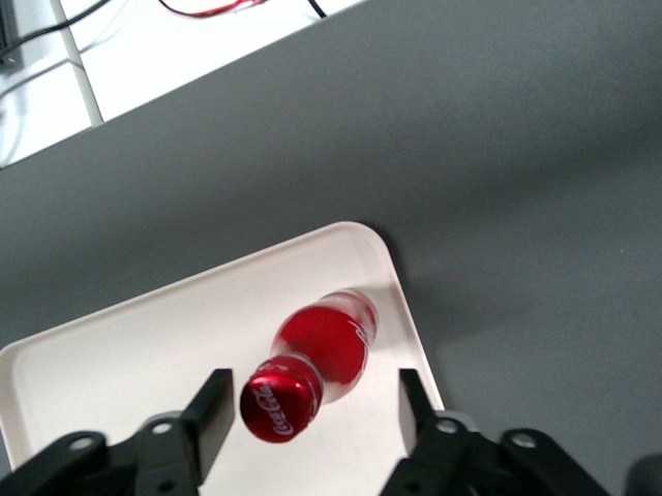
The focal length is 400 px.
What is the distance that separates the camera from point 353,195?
31.6 centimetres

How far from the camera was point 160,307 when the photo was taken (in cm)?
33.7

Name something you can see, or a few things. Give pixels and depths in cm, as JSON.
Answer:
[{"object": "bottle", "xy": [321, 357], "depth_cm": 17.1}, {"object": "tray", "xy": [124, 362], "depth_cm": 33.9}]

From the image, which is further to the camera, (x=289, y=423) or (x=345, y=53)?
(x=345, y=53)

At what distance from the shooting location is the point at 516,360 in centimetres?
29.9

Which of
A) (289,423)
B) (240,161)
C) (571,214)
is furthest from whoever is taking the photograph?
(240,161)

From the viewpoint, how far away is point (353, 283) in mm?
315

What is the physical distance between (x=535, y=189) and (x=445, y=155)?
0.07 meters

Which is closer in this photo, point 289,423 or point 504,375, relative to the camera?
point 289,423

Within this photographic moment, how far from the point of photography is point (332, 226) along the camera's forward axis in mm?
315

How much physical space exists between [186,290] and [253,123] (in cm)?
15.0

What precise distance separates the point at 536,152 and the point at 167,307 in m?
0.32

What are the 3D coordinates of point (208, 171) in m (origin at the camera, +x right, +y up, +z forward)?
(-0.106, 0.065, 0.332)

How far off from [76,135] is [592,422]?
48.2cm

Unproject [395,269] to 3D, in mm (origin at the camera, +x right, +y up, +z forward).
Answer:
(47, -16, 311)

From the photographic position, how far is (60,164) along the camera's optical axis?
35.1 centimetres

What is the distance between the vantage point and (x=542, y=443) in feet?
0.31

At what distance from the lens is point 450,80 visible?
30.7 cm
